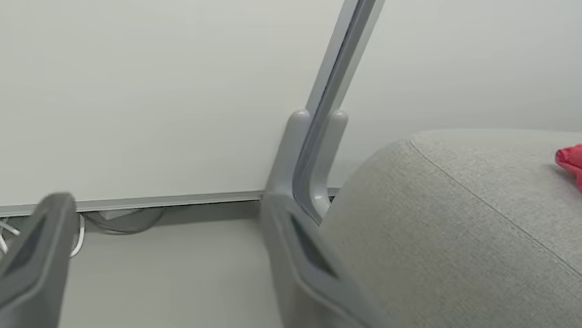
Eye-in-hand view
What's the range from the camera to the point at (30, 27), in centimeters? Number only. 54.3
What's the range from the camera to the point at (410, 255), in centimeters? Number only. 53.9
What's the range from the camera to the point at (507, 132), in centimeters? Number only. 66.2
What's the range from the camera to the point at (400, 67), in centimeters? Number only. 90.5
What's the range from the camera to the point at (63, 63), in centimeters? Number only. 58.7
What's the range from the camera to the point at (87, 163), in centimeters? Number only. 68.4
